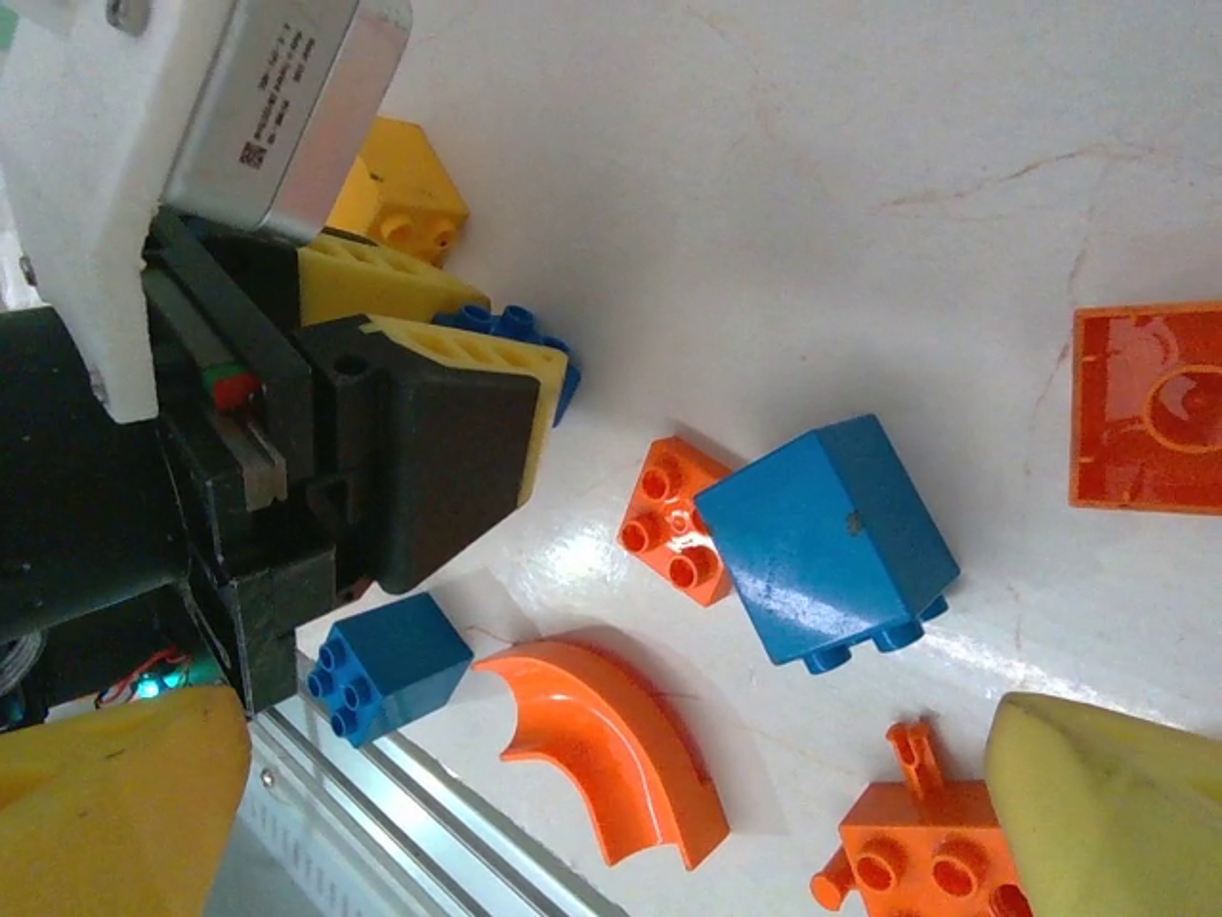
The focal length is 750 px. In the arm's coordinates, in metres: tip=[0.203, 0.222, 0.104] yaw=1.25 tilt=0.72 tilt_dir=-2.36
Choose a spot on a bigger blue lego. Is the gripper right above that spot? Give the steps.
Bigger blue lego: at (831, 541)
Going straight down, the gripper lands at: (820, 595)
Error right in the picture ~ 0.002 m
Error up in the picture ~ 0.011 m
Picture right, in the arm's axes = (cos(yaw), sin(yaw)) = (cos(1.25), sin(1.25)) = (0.315, 0.949)
Picture up, in the arm's axes = (-sin(yaw), cos(yaw)) = (-0.949, 0.315)
Move = error right * picture right + error up * picture up = 0.002 * (0.315, 0.949) + 0.011 * (-0.949, 0.315) = (-0.010, 0.005) m
Goal = tip + move = (0.203, 0.222) + (-0.010, 0.005) = (0.193, 0.227) m
Distance to move = sqrt((-0.010)**2 + 0.005**2) = 0.011 m
Lined up (within 0.02 m)? 0.011 < 0.02, so yes
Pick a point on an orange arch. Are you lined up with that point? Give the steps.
Orange arch: at (602, 747)
Going straight down, the gripper lands at: (820, 595)
Error right in the picture ~ -0.072 m
Error up in the picture ~ -0.067 m
Picture right, in the arm's axes = (cos(yaw), sin(yaw)) = (cos(1.25), sin(1.25)) = (0.315, 0.949)
Picture up, in the arm's axes = (-sin(yaw), cos(yaw)) = (-0.949, 0.315)
Move = error right * picture right + error up * picture up = -0.072 * (0.315, 0.949) + (-0.067) * (-0.949, 0.315) = (0.041, -0.089) m
Goal = tip + move = (0.203, 0.222) + (0.041, -0.089) = (0.244, 0.133) m
Distance to move = sqrt(0.041**2 + (-0.089)**2) = 0.098 m
Lined up (within 0.02 m)? 0.098 >= 0.02, so no
